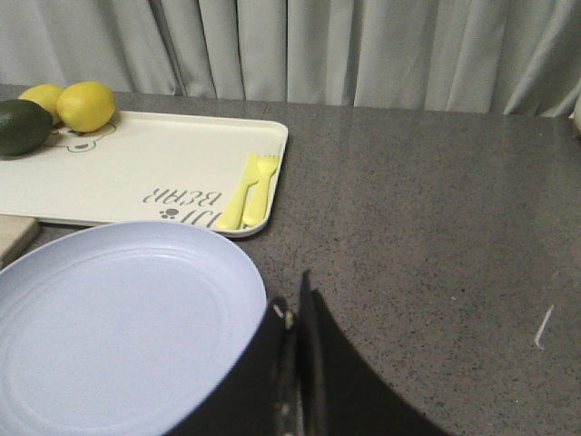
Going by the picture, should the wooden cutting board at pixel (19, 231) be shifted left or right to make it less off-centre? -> right
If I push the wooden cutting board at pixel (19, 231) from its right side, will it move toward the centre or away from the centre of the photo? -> away from the centre
